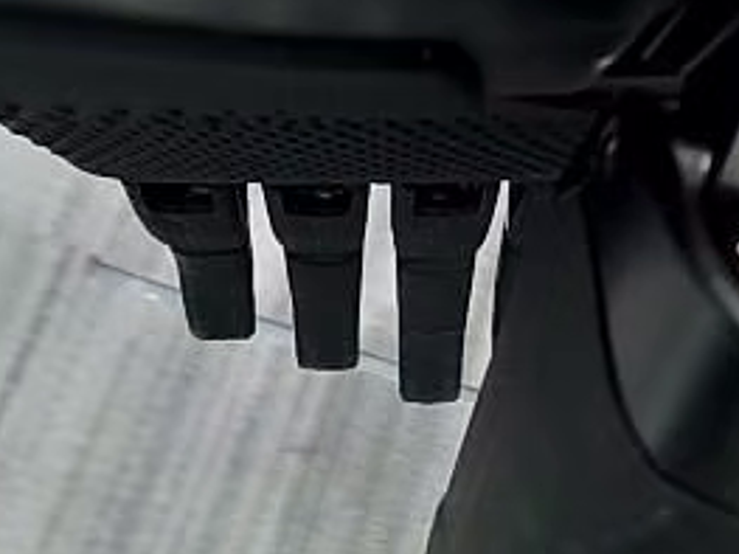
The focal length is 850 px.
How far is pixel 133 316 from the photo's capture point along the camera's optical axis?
0.637 m

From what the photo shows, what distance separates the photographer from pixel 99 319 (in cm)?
63.3

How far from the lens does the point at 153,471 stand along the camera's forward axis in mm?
598

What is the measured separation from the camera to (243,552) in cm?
58.1

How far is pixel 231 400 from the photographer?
24.43 inches

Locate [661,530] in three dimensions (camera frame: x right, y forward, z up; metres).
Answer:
(0.028, 0.080, -0.024)

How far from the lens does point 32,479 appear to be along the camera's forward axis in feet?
1.933

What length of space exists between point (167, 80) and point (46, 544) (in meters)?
0.579

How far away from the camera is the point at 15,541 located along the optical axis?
0.574 m

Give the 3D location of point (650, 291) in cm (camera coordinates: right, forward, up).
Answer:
(2.3, 7.0, -0.1)

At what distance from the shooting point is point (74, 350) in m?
0.623

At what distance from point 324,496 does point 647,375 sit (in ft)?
1.813

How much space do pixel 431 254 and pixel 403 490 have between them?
488mm

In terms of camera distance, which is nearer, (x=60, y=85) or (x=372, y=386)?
(x=60, y=85)

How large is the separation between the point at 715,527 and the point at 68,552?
0.572 meters

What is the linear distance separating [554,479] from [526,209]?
0.028 meters

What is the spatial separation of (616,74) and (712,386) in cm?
2.6

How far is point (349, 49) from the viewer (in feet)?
0.209

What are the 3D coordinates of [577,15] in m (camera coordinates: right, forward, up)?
(0.015, 0.060, 0.018)
